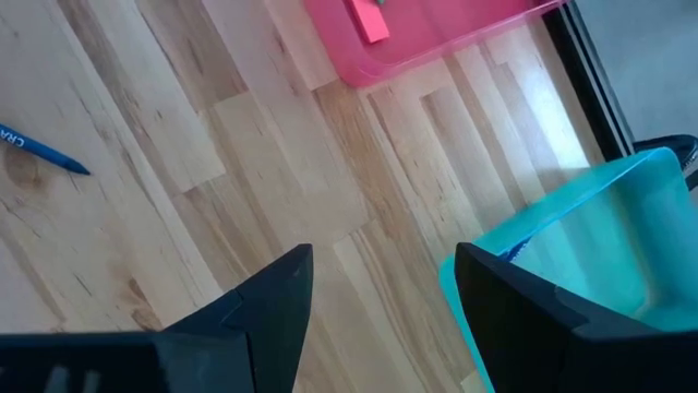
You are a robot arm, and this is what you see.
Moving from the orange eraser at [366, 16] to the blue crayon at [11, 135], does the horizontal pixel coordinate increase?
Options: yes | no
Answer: no
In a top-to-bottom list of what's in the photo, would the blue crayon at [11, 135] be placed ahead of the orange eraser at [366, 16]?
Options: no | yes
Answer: no
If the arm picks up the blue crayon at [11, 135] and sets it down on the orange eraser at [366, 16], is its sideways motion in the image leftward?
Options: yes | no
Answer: no
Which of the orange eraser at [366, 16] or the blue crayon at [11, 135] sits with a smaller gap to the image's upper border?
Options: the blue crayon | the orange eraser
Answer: the orange eraser
